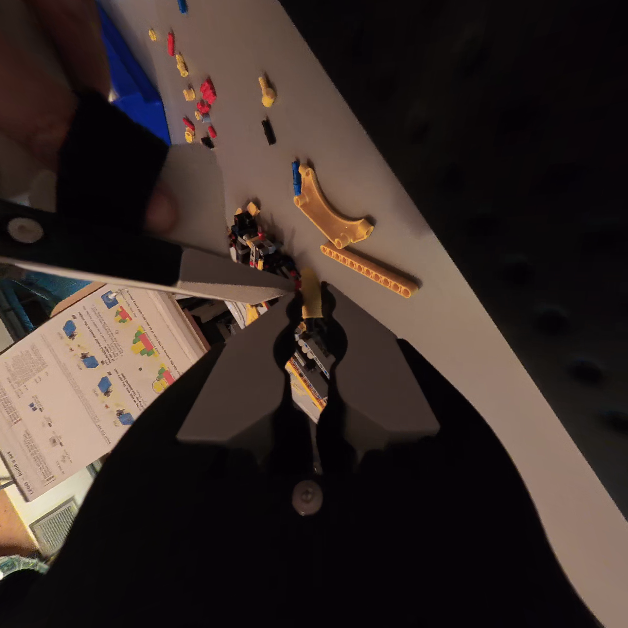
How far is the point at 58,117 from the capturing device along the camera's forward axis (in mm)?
69

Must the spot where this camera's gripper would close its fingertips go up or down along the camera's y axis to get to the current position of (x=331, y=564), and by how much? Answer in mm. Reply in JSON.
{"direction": "down", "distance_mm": 54}

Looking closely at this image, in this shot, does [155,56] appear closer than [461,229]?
No

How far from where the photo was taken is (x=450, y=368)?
0.575ft

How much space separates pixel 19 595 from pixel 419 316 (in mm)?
2016

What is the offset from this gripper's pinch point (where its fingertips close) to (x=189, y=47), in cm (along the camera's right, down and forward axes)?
(-11.3, -22.7, 8.6)

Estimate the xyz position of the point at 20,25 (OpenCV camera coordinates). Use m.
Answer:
(-0.083, -0.082, 0.075)

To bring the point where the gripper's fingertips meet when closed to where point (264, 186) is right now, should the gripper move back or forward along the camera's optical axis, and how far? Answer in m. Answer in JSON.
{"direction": "forward", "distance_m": 0.102}

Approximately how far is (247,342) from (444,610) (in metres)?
0.078

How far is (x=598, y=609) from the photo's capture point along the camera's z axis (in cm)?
17.5

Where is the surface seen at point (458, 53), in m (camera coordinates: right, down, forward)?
(0.044, -0.079, 0.080)

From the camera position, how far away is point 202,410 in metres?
0.070

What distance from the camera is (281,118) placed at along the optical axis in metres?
0.189

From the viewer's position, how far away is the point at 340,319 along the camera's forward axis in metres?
0.107

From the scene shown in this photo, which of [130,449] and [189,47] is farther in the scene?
[189,47]

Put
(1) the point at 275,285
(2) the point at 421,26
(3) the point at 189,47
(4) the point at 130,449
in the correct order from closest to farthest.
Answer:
(4) the point at 130,449
(2) the point at 421,26
(1) the point at 275,285
(3) the point at 189,47

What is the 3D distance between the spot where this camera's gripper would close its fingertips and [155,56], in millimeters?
376

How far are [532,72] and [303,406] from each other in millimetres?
503

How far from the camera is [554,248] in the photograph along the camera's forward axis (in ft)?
0.278

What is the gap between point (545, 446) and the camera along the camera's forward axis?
14.6 cm

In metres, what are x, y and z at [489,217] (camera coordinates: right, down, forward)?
(0.064, -0.035, 0.096)

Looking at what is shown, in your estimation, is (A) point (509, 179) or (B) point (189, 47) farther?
(B) point (189, 47)

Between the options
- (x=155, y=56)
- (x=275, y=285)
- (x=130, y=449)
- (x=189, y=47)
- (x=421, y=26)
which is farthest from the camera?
(x=155, y=56)

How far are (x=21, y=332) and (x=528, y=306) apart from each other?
4.863 m

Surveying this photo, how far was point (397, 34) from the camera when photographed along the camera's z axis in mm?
91

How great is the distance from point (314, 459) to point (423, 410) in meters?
0.449

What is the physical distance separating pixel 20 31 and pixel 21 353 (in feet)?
2.270
